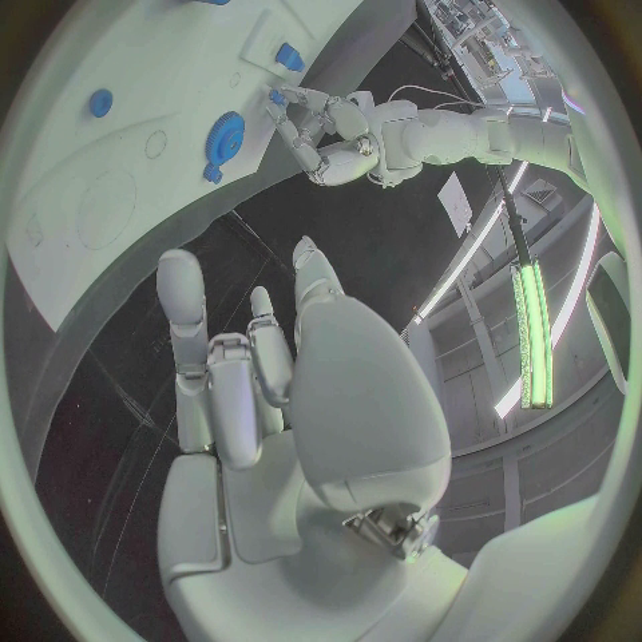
### Point (x=240, y=145) vs point (x=371, y=281), which is nearer the lens?
Point (x=240, y=145)

### please estimate depth for point (x=193, y=224)
Approximately 23.7 cm

### Can you tell how far point (x=173, y=178) is from the camera?
Approximately 14.0 cm

### What's the depth of point (x=425, y=217) in this frame?
Approximately 90.0 cm

